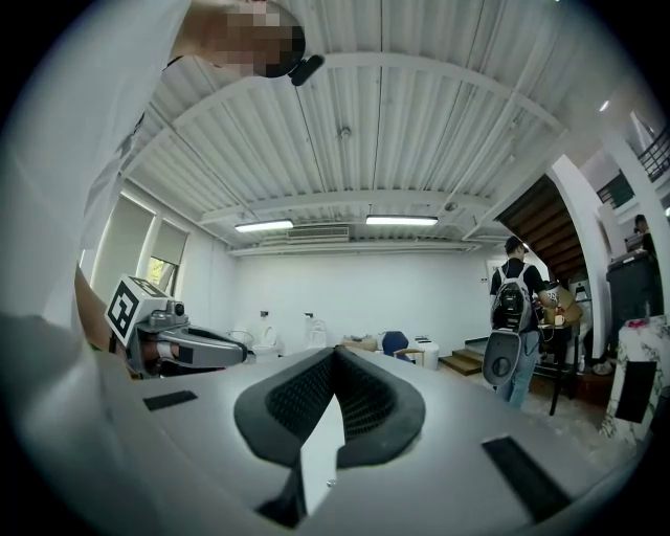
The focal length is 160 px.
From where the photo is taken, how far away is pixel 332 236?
3.07m

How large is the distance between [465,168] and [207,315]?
544.9 centimetres

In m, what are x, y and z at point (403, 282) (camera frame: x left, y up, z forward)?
(-1.482, -0.319, 3.367)

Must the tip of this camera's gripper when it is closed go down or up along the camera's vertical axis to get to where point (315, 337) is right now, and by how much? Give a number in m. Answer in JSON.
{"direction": "down", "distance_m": 1.341}

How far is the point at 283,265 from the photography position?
3.79 metres

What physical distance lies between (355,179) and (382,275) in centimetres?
215.5

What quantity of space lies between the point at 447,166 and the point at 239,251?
14.414ft

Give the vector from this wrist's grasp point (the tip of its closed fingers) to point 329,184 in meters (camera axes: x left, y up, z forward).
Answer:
(0.101, 1.237, 2.001)

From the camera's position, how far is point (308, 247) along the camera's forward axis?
11.011ft

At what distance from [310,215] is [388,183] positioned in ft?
4.90

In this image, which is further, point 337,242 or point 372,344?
point 337,242

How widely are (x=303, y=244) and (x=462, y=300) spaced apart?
3865 mm

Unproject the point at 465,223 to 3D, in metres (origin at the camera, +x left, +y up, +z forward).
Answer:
(-2.602, 0.899, 2.642)

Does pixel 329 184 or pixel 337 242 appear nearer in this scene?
pixel 329 184

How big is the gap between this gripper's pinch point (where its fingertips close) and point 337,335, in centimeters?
343.3

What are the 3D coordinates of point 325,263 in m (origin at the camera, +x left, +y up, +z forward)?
(0.274, 0.105, 3.677)

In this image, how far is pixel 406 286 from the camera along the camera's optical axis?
3.34m

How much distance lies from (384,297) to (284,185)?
9.400ft

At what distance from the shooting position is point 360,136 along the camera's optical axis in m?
1.38

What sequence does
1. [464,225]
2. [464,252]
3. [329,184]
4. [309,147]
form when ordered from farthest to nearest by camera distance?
[464,252] → [464,225] → [329,184] → [309,147]

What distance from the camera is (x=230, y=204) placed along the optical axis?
2425 millimetres

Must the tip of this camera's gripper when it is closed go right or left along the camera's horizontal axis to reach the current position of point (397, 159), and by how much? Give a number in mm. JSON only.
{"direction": "right", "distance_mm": 727}

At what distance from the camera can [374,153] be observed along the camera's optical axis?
61.83 inches

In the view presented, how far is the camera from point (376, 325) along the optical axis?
126.35 inches

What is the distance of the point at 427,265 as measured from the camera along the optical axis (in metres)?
3.39

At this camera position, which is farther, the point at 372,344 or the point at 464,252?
the point at 464,252

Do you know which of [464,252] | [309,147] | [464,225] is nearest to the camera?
[309,147]
